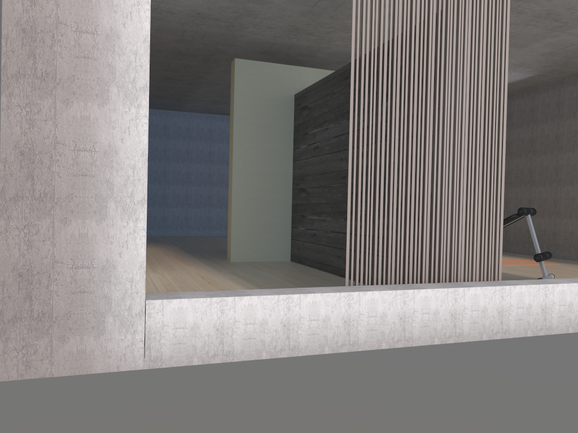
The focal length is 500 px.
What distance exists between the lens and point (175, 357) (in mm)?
2291

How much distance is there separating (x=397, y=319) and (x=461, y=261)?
0.68 metres

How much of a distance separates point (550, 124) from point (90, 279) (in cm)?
776

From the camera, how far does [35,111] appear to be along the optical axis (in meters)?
2.06

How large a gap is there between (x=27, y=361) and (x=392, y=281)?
1897mm

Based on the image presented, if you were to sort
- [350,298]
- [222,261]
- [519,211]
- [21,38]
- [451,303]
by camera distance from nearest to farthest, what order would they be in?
[21,38] < [350,298] < [451,303] < [519,211] < [222,261]

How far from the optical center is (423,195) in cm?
300

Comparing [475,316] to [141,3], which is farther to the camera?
[475,316]

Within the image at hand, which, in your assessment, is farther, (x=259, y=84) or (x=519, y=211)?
(x=259, y=84)

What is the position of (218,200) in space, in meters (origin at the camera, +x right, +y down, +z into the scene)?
(-1.62, -0.36, 11.45)

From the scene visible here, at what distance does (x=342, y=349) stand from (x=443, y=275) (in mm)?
866

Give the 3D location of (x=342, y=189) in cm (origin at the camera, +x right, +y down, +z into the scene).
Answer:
(54, -28, 508)

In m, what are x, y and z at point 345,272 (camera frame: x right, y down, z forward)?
(0.56, 0.56, 5.00)

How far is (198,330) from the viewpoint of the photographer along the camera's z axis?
7.63 ft

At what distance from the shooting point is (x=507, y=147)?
869cm

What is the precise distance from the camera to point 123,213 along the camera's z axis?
86.2 inches

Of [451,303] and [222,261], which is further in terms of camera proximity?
[222,261]

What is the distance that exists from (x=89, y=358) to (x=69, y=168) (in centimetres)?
82

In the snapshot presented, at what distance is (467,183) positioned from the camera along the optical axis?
310 centimetres

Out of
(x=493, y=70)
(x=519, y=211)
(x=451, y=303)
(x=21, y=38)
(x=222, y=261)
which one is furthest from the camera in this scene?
(x=222, y=261)

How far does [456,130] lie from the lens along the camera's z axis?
120 inches

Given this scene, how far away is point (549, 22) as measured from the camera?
5434 mm

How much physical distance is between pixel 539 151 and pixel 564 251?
165 centimetres
